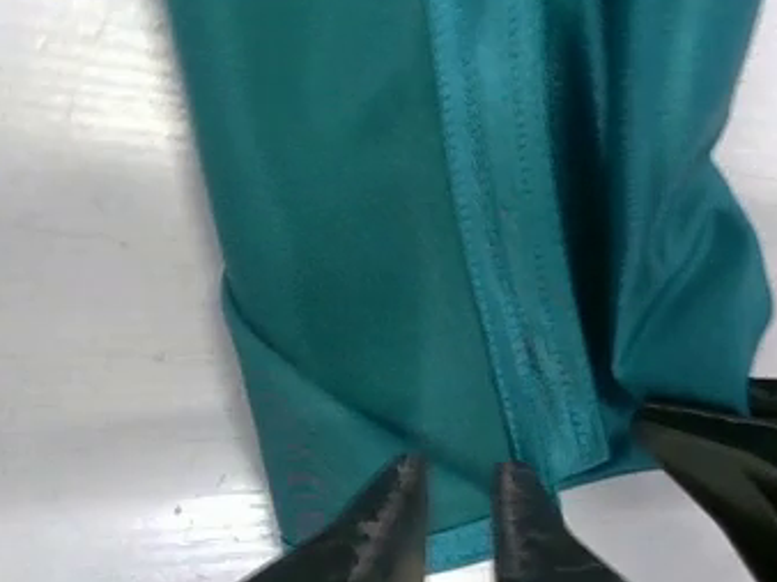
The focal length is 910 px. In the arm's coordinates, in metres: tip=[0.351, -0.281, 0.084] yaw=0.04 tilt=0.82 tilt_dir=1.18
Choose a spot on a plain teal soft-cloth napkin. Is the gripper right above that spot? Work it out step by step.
Plain teal soft-cloth napkin: pixel (458, 31)
Where the gripper would land: (363, 415)
Offset right in the image ≈ 0.021 m
Offset up in the image ≈ 0.083 m
Image right, in the arm's axes = (cos(yaw), sin(yaw)) = (cos(0.04), sin(0.04)) = (0.999, 0.040)
Image up, in the arm's axes = (-sin(yaw), cos(yaw)) = (-0.040, 0.999)
Move = offset right × image right + offset up × image up = 0.021 × (0.999, 0.040) + 0.083 × (-0.040, 0.999) = (0.018, 0.084) m
New position = tip + move = (0.351, -0.281) + (0.018, 0.084) = (0.369, -0.197) m
Length of the move = √(0.018² + 0.084²) = 0.086 m
Lined up (within 0.02 m)? 0.086 ≥ 0.02, so no
